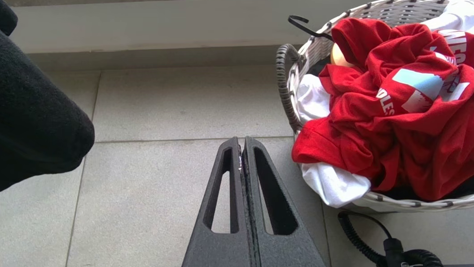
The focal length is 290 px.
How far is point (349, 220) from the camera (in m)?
0.629
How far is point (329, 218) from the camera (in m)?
0.677
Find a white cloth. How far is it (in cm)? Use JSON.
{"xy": [472, 11], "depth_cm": 43.5}
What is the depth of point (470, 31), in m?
0.429
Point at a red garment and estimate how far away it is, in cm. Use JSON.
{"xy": [409, 131], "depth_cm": 32.7}
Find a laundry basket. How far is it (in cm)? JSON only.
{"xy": [409, 9], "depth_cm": 48.9}
